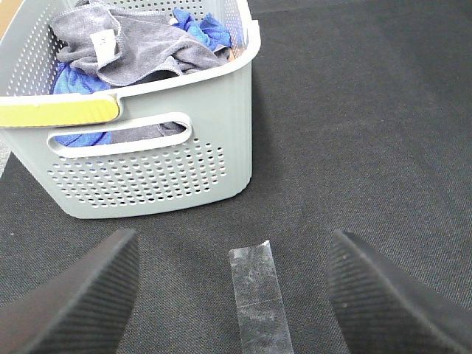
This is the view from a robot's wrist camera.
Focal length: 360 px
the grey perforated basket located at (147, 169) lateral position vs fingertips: left 3.1 inches
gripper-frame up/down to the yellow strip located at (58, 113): up 0.4 inches
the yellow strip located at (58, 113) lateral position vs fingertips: left 4.9 inches
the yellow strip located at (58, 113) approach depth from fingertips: 6.3 inches
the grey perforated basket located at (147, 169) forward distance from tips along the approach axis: 8.7 inches
